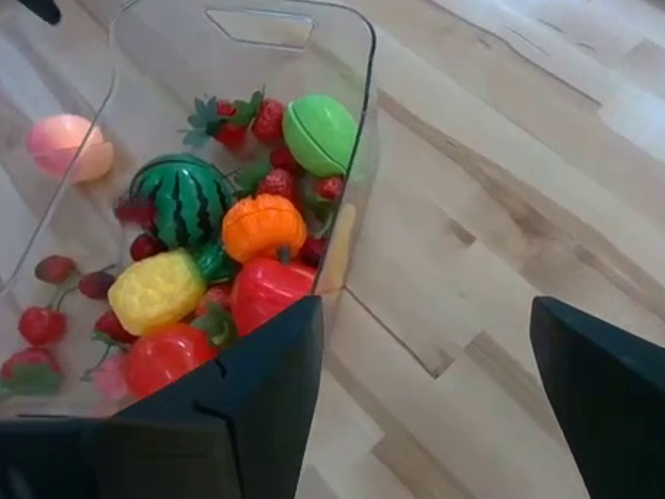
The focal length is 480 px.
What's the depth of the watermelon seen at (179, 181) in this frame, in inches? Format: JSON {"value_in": 12}
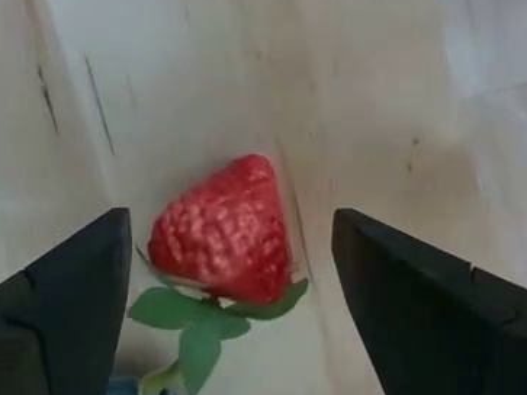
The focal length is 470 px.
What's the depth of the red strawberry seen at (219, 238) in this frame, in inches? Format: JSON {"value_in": 4}
